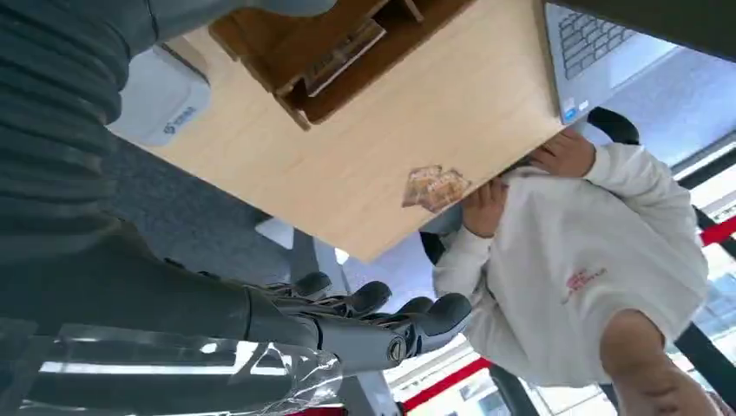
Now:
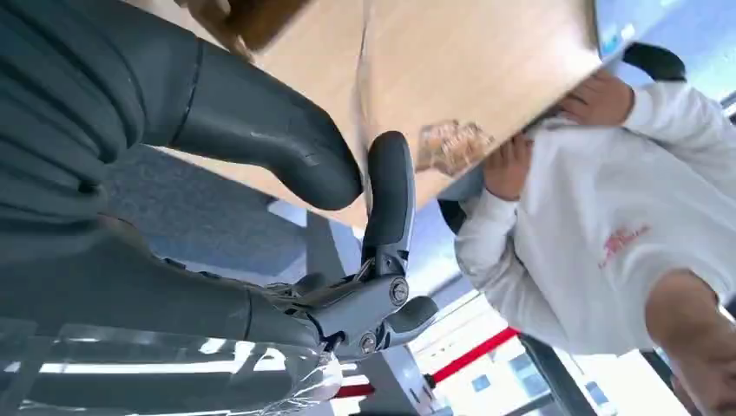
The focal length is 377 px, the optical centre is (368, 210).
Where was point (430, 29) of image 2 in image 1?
[423, 92]
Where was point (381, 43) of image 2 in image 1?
[383, 101]
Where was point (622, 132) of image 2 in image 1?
[586, 183]
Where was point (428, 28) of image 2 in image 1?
[421, 92]
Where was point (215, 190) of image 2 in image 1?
[207, 206]
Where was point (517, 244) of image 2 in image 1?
[490, 278]
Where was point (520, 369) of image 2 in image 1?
[490, 406]
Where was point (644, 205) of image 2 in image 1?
[602, 250]
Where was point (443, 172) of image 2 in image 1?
[426, 209]
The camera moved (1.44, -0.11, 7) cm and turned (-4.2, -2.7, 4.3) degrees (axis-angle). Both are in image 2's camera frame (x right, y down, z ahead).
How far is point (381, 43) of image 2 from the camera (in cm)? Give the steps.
Same point in image 1: (383, 101)
Lens distortion: small
Without the rotation = (383, 101) rotated by (4.2, 2.7, -4.3) degrees = (392, 69)
Parallax in y = 69 − 43 = 26 px
Pixels from centre = 69 − 210 = -141 px
Depth = (focal length × move down − pixels from centre × move ahead) / parallax = (377 × (-0.11) − (-141) × 7) / 26 = (-41.47 − (-987)) / 26 = 945.53 / 26 = 36.4 cm
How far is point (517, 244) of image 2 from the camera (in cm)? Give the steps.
Same point in image 1: (490, 278)
Lens distortion: small
Without the rotation = (490, 278) rotated by (4.2, 2.7, -4.3) degrees = (512, 241)
Parallax in x = 512 − 517 = -5 px, too small to triangulate
Depth by eye ≈ 91.0 cm
